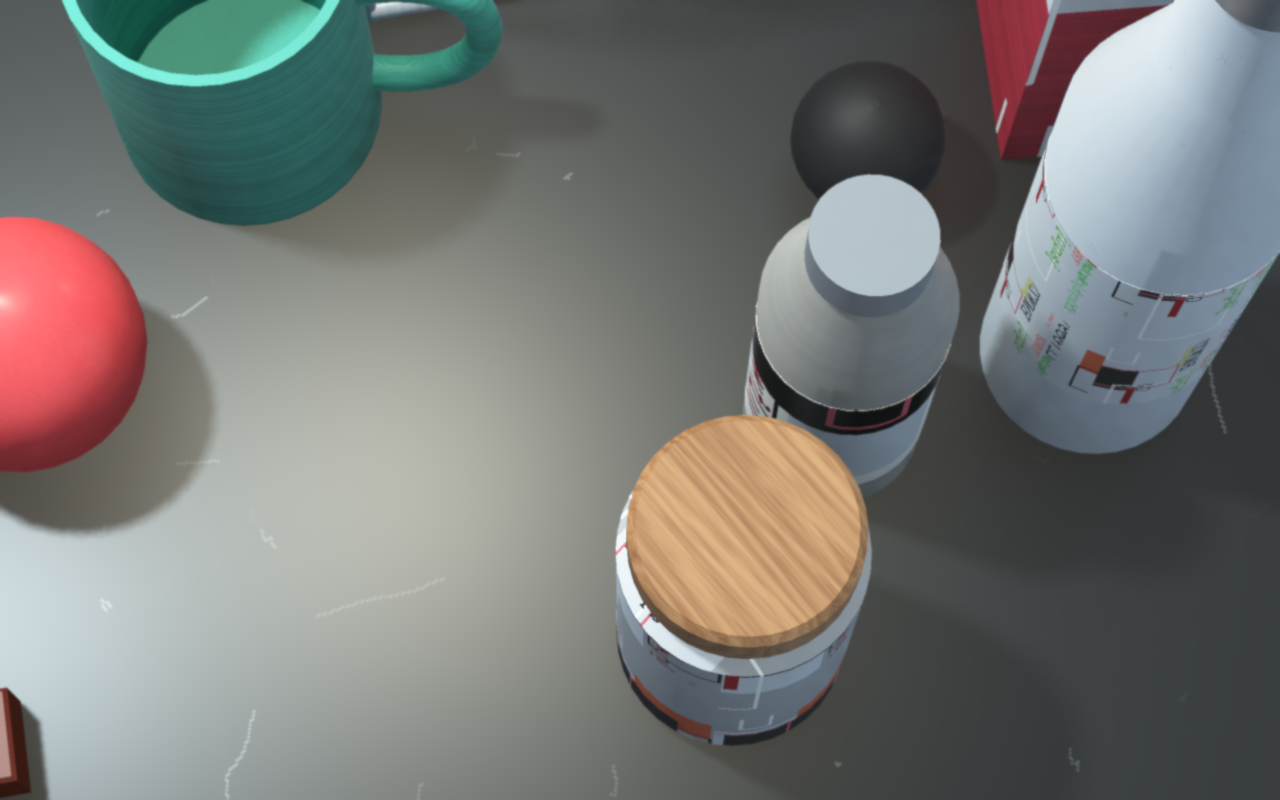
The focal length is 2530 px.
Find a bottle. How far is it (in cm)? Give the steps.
Location: (856, 325)
Edge pixels: (758, 297), (944, 359)
Span in pixels = sqrt((944 - 758)^2 + (359 - 297)^2) = 196 px
True span ≈ 4.7 cm
Distance = focal length * true span / span in pixels = 2530 * 4.7 / 196 = 60.7 cm
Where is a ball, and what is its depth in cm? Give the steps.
Location: (868, 128)
Edge pixels: (791, 133), (944, 124)
Span in pixels = sqrt((944 - 791)^2 + (133 - 124)^2) = 153 px
True span ≈ 4.2 cm
Distance = focal length * true span / span in pixels = 2530 * 4.2 / 153 = 69.5 cm
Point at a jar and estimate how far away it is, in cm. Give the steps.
Location: (739, 578)
Edge pixels: (616, 580), (868, 580)
Span in pixels = 868 - 616 = 252 px
True span ≈ 5.9 cm
Distance = focal length * true span / span in pixels = 2530 * 5.9 / 252 = 59.2 cm
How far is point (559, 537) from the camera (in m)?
0.681
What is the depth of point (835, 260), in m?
0.572
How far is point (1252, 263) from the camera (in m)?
0.573
